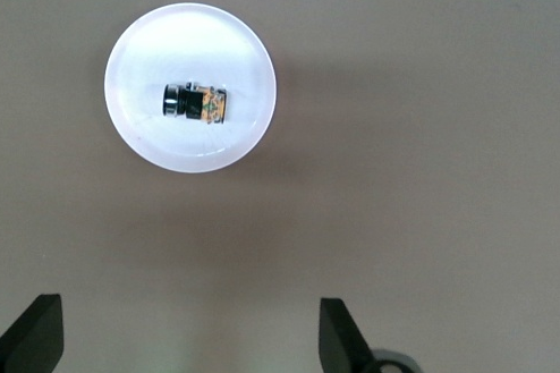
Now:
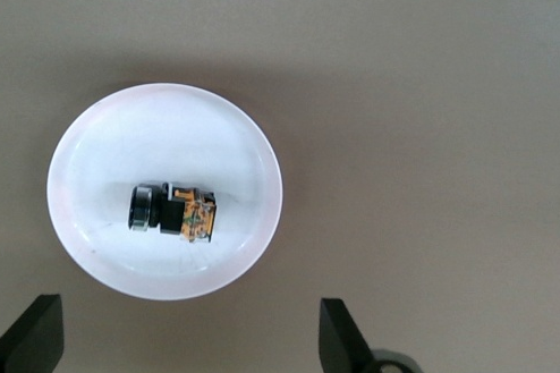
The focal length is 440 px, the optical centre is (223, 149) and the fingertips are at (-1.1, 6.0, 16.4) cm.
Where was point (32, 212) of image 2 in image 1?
[95, 109]
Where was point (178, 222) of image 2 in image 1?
[199, 109]
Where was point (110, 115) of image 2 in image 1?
[146, 30]
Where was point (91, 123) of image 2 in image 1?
[133, 37]
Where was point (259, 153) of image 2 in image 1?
[258, 58]
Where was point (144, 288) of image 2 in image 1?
[178, 165]
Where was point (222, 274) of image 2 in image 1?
[234, 153]
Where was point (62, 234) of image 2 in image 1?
[117, 124]
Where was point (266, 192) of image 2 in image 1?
[265, 88]
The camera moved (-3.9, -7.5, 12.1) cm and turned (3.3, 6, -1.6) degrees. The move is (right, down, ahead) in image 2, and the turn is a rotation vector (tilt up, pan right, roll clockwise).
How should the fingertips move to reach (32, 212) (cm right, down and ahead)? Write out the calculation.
Same point in image 1: (95, 109)
Lens distortion: small
Without the rotation = (95, 109) rotated by (-3.3, -6, 1.6) degrees = (45, 129)
Parallax in y = 129 - 212 = -83 px
Pixels from centre = 129 - 149 = -20 px
Depth = (focal length · move down - pixels from centre · move ahead) / parallax = (440 · (-7.5) - (-20) · 12.1) / (-83) = (-3300 - (-242)) / (-83) = -3058 / (-83) = 36.8 cm
Right of the camera ≈ -16.2 cm
Down from the camera ≈ 5.4 cm
From the fingertips = (right, down, depth) - fingertips = (-16.2, 5.4, 36.8) - (-1.1, 6.0, 16.4) = (-15.1, -0.6, 20.4) cm
Between the fingers? no
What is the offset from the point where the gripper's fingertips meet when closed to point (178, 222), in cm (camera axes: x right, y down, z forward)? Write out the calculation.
Same point in image 1: (199, 109)
Lens distortion: small
Without the rotation = (199, 109) rotated by (-3.3, -6, 1.6) degrees = (153, 133)
Parallax in y = 133 - 222 = -89 px
Pixels from centre = 133 - 149 = -16 px
Depth = (focal length · move down - pixels from centre · move ahead) / parallax = (440 · (-7.5) - (-16) · 12.1) / (-89) = (-3300 - (-193.6)) / (-89) = -3106.4 / (-89) = 34.9 cm
Right of the camera = (x - centre x) · depth / focal length = (178 - 223) · 34.9 / 440 = -3.6 cm
Down from the camera = (y - centre y) · depth / focal length = (222 - 149) · 34.9 / 440 = 5.8 cm
From the fingertips = (right, down, depth) - fingertips = (-3.6, 5.8, 34.9) - (-1.1, 6.0, 16.4) = (-2.5, -0.2, 18.5) cm
Between the fingers? no
